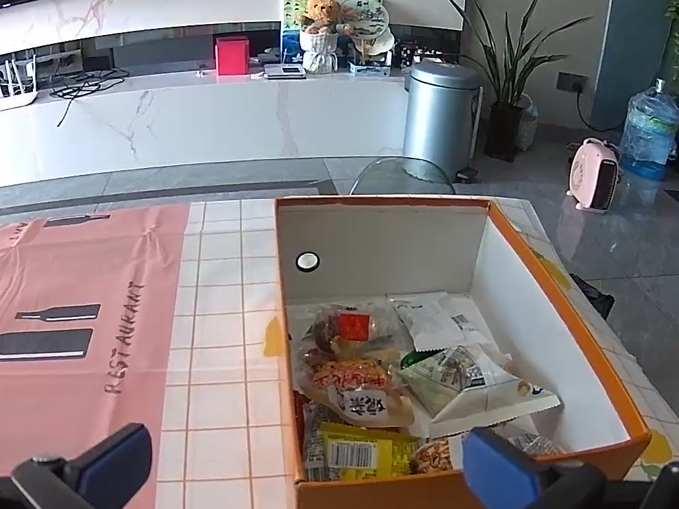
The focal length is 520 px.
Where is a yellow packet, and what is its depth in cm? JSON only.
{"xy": [356, 452], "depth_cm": 33.7}
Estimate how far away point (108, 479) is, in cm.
10.2
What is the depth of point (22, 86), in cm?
167.1
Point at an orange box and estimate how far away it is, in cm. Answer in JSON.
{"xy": [372, 245], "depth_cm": 50.2}
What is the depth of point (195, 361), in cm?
46.0
